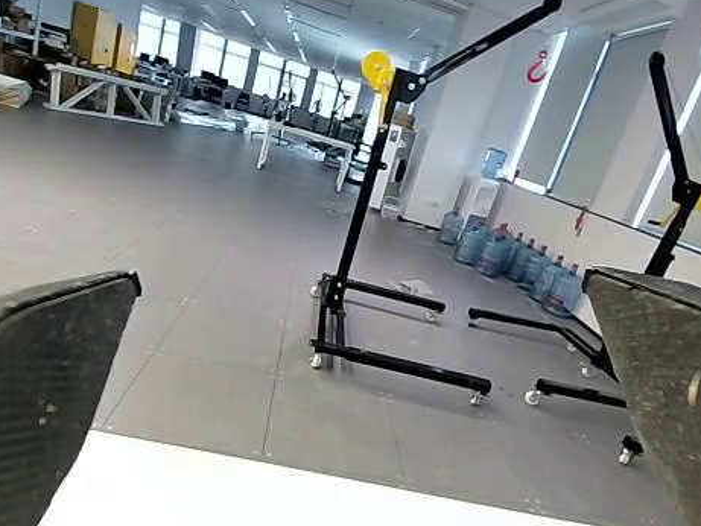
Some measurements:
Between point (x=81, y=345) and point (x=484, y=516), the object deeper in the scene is point (x=484, y=516).
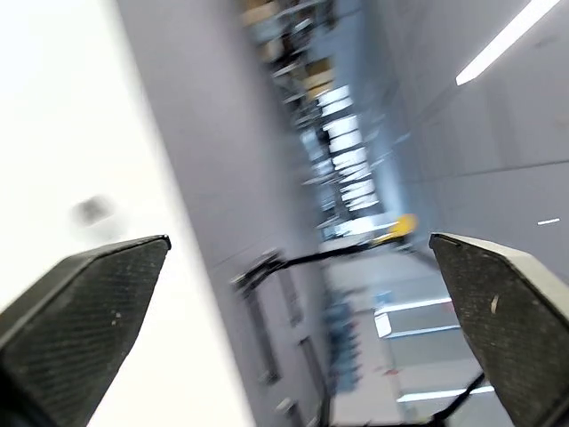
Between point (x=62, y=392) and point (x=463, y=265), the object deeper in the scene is point (x=463, y=265).
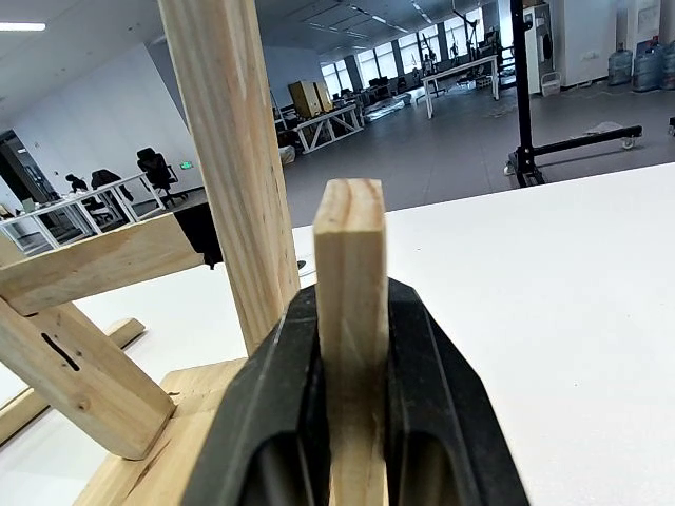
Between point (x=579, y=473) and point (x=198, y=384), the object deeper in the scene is point (x=198, y=384).
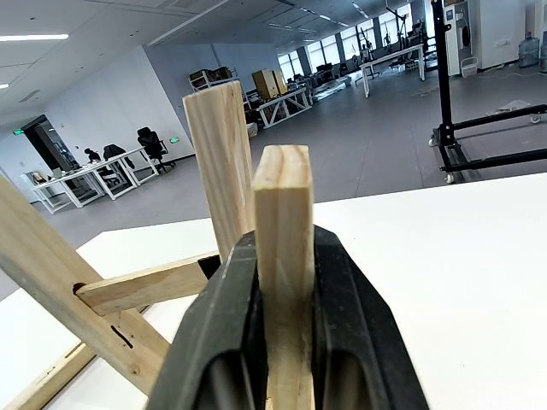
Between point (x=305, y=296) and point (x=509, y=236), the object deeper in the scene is point (x=509, y=236).
